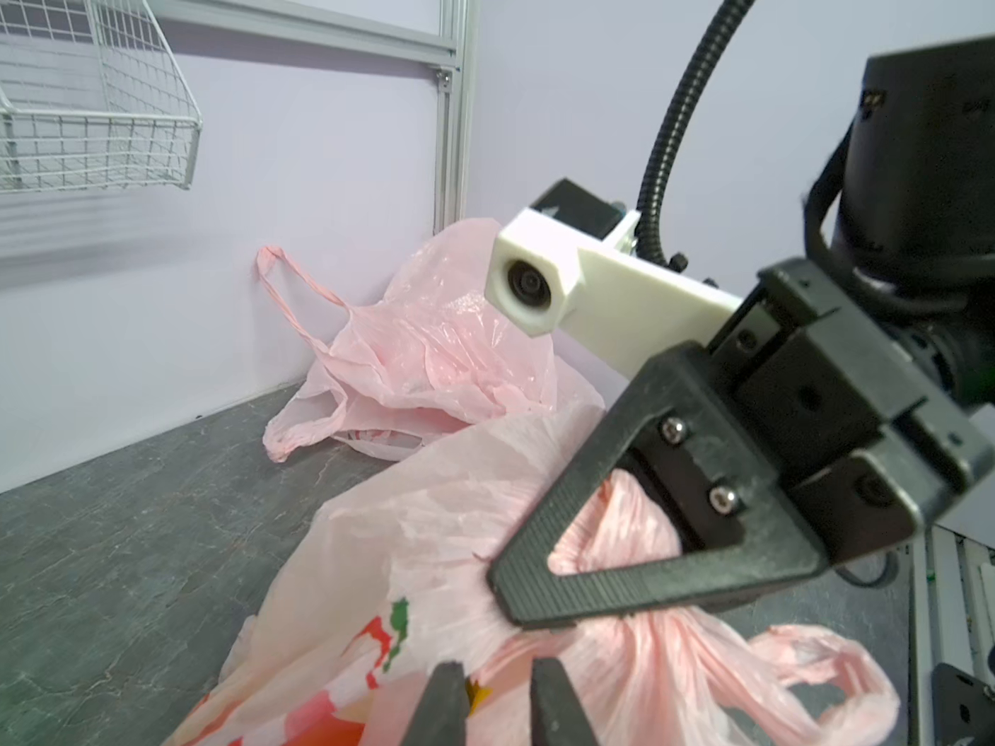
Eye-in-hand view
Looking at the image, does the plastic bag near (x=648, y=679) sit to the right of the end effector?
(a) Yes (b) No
a

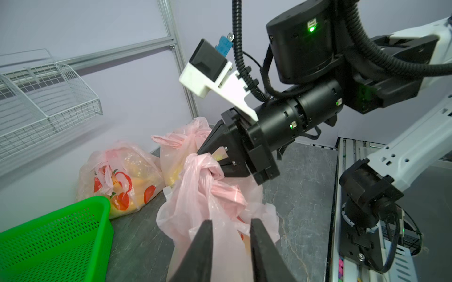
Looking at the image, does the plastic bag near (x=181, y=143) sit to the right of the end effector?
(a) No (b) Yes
a

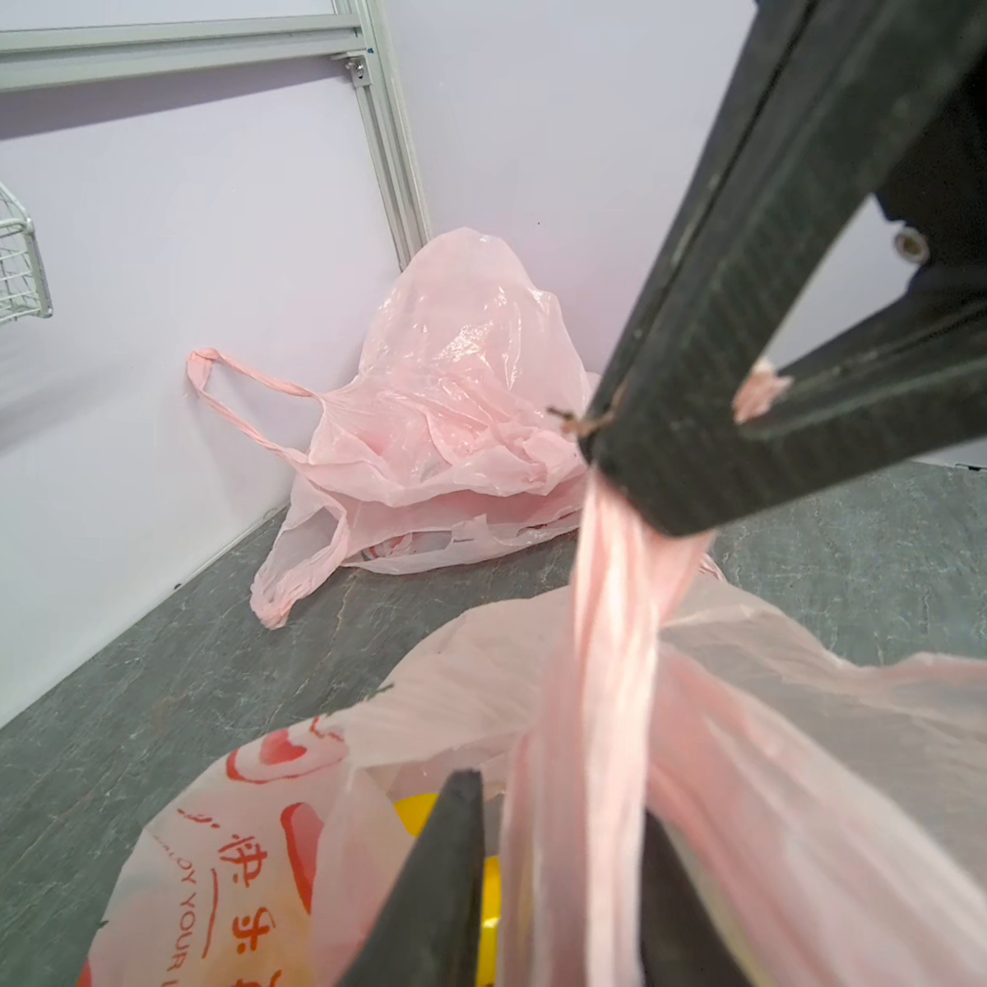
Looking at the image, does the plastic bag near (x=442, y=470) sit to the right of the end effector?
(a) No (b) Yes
a

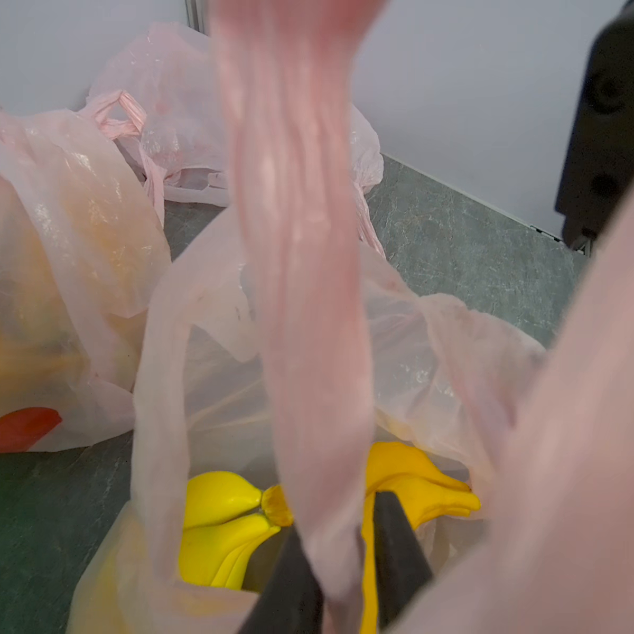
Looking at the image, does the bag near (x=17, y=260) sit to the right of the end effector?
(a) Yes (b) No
b

